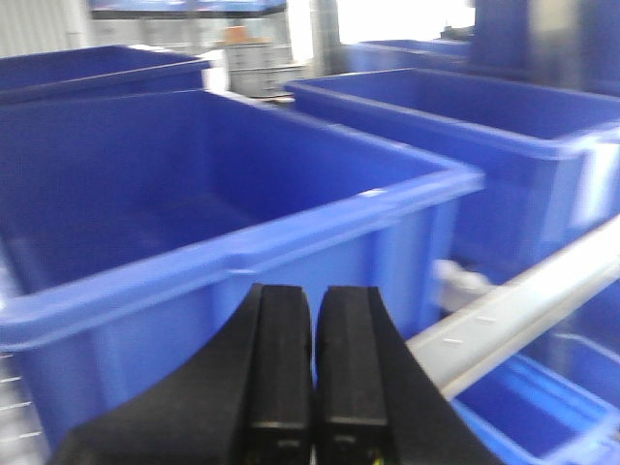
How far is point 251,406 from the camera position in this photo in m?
0.078

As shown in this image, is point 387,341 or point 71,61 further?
point 71,61

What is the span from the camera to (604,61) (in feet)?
2.795

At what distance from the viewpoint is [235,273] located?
0.934 ft

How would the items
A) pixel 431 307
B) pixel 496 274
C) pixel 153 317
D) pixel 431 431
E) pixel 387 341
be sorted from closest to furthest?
pixel 431 431, pixel 387 341, pixel 153 317, pixel 431 307, pixel 496 274

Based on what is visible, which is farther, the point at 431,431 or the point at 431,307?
the point at 431,307

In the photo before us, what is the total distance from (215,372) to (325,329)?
0.026 metres

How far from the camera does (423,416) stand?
7.3cm

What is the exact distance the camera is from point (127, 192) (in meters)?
0.674

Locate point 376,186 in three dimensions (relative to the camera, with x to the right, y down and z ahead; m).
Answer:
(0.076, -0.024, 0.476)

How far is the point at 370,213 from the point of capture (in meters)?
0.341

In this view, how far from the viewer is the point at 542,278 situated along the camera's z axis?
552 mm

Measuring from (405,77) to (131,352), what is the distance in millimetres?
836

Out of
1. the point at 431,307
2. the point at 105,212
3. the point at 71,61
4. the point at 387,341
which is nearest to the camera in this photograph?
the point at 387,341

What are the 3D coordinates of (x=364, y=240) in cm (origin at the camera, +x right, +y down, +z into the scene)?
(4.8, 2.3, 35.8)

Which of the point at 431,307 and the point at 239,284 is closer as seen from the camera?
the point at 239,284

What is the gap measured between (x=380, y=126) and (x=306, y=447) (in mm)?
590

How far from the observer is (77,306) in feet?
0.772

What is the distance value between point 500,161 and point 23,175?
1.849 ft

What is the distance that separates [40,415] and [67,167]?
0.438m

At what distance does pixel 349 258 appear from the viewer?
353 mm

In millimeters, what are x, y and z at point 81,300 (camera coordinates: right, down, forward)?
(-109, 45, 240)

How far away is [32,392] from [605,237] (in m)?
0.612
